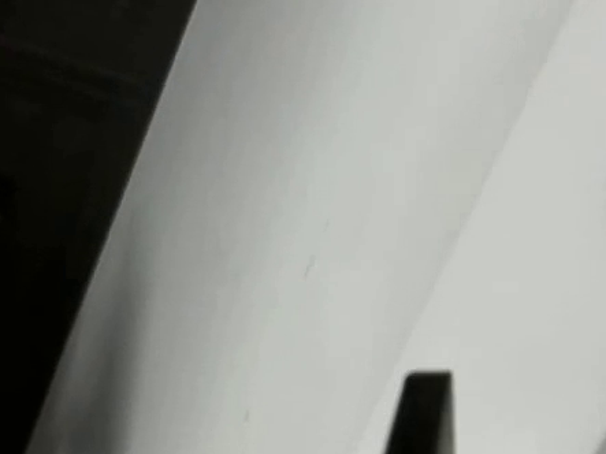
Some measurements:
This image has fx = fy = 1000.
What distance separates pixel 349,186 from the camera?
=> 27 in.
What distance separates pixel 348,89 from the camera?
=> 29 in.
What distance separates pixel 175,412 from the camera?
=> 35 in.
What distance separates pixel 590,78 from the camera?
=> 19 in.
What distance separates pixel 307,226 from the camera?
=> 29 in.
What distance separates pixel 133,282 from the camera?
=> 44 in.
